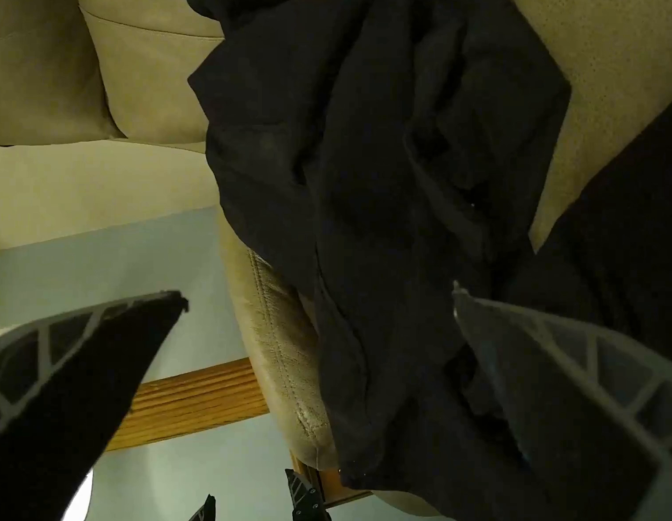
Q1. How much deeper does the spot at <262, 435> sit in the image than the spot at <522, 322> (m)? Answer in JSON.
A1. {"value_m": 1.11}

Q2. How far off is the spot at <205, 257> from whoever took this picture (m)? Answer in JSON.
A2. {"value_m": 1.52}

Q3. camera to the spot at <162, 410> distance pls
[m] Answer in JSON.
A3. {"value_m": 0.84}

Q4. In this image, is the spot at <91, 200> over 2 m away from the camera? Answer in JSON.
A4. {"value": false}

Q5. How much distance separates the camera from the spot at <109, 294> (m)? Answer in JSON.
A5. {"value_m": 1.42}

Q6. What is the depth value of the spot at <93, 50> (m)? Answer in JSON.
A6. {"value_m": 0.55}

